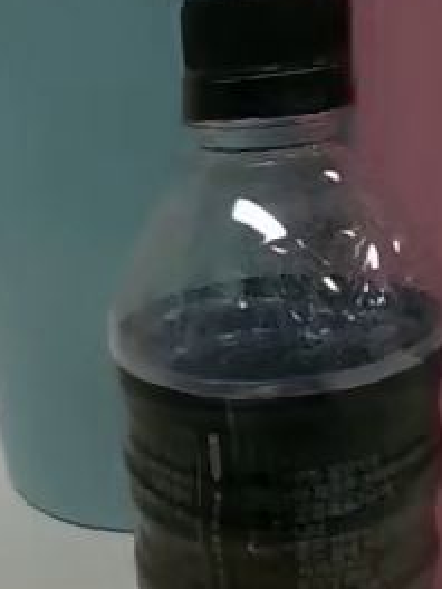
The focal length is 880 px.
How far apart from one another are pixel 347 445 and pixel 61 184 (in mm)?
157

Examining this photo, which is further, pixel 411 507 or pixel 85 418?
pixel 85 418

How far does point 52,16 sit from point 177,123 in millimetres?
47

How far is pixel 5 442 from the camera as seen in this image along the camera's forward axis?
0.351 m

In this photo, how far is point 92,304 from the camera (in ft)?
0.961

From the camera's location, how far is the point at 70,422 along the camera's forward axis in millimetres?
314

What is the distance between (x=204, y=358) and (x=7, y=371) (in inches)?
7.40

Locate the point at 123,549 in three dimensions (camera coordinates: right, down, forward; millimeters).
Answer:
(-35, 94, 312)

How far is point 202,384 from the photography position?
0.153m

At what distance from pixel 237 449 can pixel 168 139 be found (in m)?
0.142

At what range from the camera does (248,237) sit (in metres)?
0.158

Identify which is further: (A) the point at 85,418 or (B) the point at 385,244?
(A) the point at 85,418

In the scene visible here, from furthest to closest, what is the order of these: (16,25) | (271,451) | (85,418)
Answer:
(85,418), (16,25), (271,451)

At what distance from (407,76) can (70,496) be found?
7.47 inches

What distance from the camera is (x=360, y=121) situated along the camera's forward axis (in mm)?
256

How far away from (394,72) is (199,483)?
0.409 feet

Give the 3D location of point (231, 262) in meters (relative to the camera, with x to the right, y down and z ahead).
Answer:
(0.001, -0.005, 0.157)

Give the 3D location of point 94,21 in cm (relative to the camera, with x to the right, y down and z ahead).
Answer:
(-3.7, -7.7, 26.3)

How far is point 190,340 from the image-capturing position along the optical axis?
15.5cm

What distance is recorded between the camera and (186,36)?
0.532 feet

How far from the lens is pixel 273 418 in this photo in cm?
15.2

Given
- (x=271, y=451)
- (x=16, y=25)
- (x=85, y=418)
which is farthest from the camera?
(x=85, y=418)
